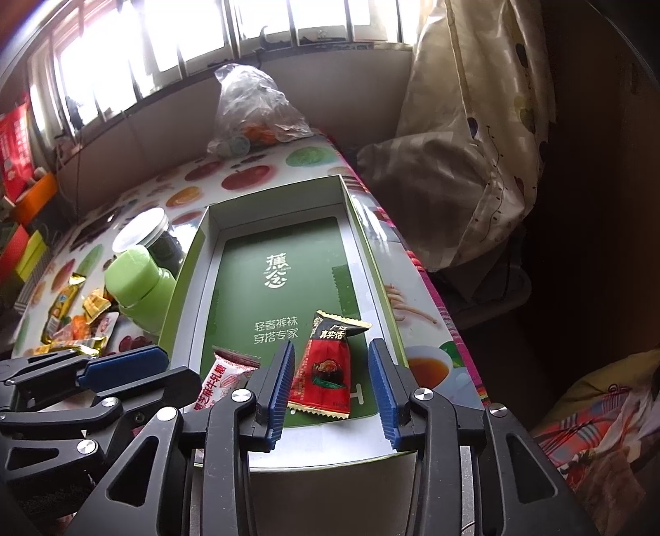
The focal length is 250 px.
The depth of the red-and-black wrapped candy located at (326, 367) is 13.5cm.
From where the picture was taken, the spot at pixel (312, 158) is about 37.5cm away.
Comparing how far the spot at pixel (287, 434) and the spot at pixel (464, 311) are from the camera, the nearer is the spot at pixel (287, 434).
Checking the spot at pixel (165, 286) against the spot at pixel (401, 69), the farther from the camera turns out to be the spot at pixel (401, 69).
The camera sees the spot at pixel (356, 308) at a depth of 17.5cm.
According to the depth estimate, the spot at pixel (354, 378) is 14.1cm from the camera.
